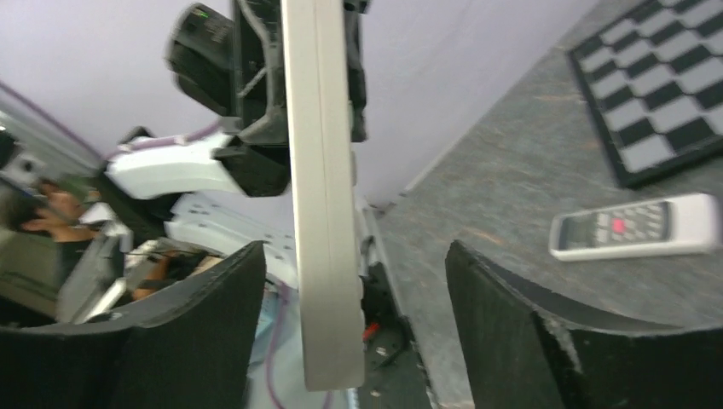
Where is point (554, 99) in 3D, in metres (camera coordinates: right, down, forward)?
(0.302, -0.165, 0.567)

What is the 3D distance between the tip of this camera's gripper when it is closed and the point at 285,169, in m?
0.183

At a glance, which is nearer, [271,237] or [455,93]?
[271,237]

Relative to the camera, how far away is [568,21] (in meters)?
0.694

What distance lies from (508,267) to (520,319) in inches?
15.55

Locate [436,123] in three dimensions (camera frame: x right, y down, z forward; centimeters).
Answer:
(16.2, -17.3, 78.0)

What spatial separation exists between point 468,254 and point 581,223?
32.9 centimetres

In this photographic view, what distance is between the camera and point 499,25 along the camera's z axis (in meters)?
0.705

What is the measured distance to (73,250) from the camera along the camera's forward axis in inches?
54.06

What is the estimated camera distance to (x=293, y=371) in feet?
2.197

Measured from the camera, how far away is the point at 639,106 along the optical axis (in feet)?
1.350

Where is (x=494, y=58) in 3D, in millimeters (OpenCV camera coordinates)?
(270, -295, 732)

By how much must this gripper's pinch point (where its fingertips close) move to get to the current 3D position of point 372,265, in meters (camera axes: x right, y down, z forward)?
(0.024, 0.092, 0.521)

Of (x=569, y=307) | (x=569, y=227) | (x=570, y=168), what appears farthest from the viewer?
(x=570, y=168)

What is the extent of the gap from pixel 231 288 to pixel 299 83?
2.57 inches

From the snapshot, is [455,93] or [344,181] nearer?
[344,181]

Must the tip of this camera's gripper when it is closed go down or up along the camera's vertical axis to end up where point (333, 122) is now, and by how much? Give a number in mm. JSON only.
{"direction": "up", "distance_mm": 43}

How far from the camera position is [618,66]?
473 mm

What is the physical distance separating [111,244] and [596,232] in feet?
2.534

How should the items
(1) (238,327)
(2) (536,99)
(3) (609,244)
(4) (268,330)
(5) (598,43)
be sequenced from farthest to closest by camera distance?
(4) (268,330)
(2) (536,99)
(5) (598,43)
(3) (609,244)
(1) (238,327)

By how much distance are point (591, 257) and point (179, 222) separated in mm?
481

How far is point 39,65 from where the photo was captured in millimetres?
646

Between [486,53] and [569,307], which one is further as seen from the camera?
[486,53]

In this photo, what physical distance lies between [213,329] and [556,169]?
1.608 ft

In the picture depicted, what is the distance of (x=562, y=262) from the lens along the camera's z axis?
393 millimetres

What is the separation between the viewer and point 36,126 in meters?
0.675

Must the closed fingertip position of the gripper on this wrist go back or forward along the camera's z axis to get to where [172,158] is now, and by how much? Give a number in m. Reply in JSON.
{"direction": "forward", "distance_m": 0.233}
